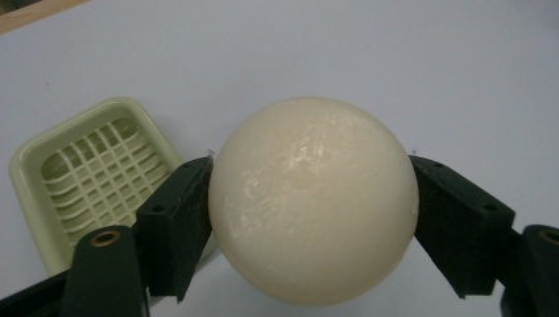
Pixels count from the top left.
Input: narrower than 9 cm, the soap bar? Write 1 for yes and 0 for no.
Output: 1
Input: At what distance from the camera does the soap bar appear?
Output: 7.5 cm
